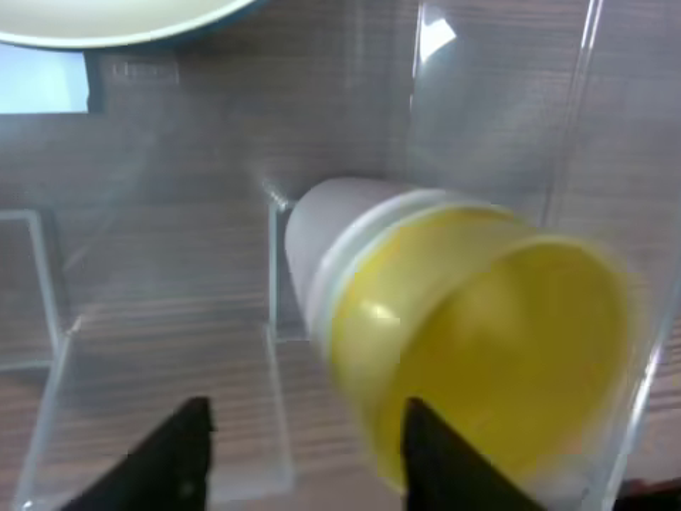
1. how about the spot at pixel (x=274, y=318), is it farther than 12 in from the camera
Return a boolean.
False
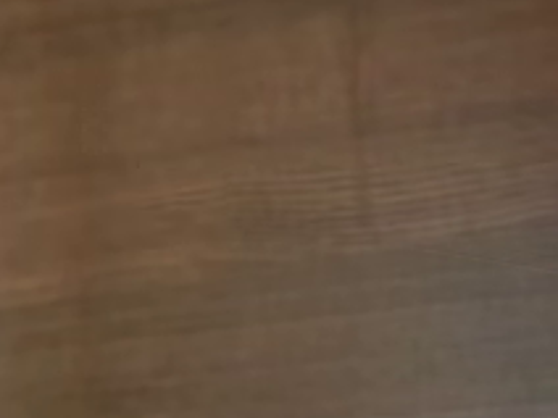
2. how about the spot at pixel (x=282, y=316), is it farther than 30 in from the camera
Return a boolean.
False
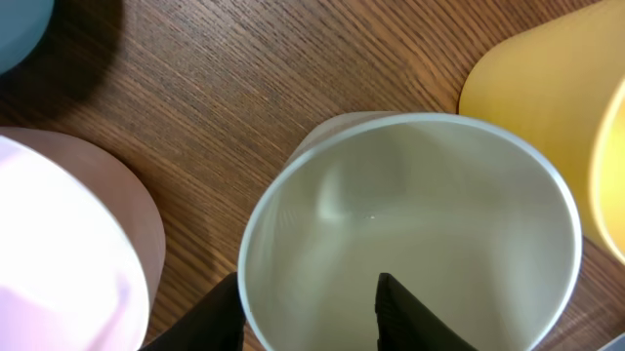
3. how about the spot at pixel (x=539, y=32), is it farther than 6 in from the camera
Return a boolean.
False
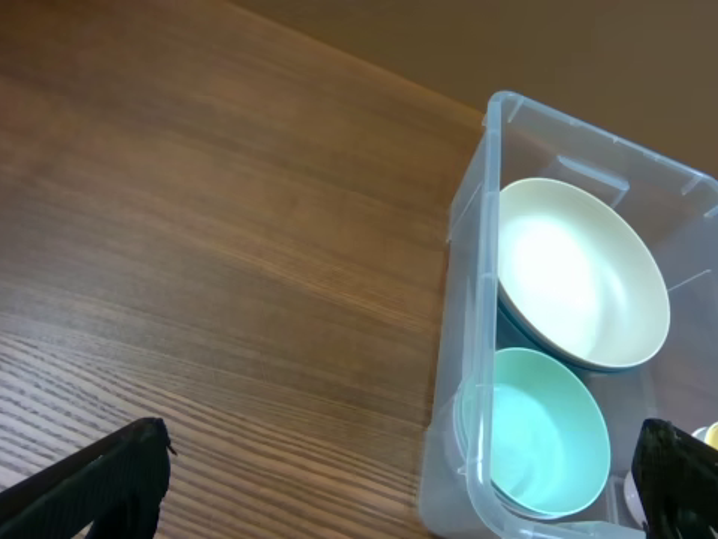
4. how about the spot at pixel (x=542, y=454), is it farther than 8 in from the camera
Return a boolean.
True
